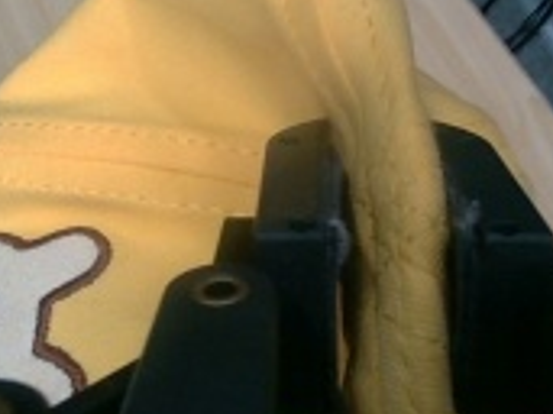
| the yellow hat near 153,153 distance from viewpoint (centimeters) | 12.6 |
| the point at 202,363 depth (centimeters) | 6.2 |
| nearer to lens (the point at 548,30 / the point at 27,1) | point at 27,1 |
